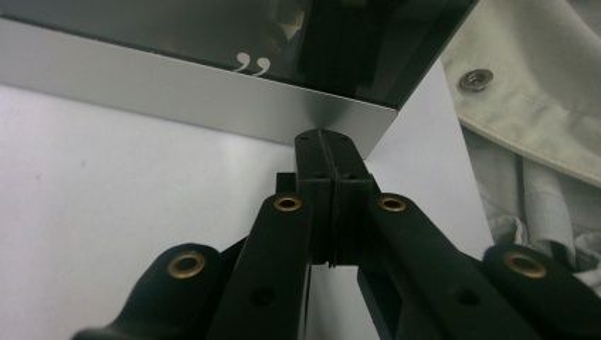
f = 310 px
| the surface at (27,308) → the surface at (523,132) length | 24.2 cm. |
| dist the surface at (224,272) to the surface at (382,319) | 3.8 cm. |
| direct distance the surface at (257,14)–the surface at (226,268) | 6.8 cm. |
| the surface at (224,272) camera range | 6.1 cm. |
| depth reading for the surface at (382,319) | 7.1 cm. |
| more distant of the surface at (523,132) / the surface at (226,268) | The surface at (523,132). |
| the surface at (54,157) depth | 12.9 cm. |
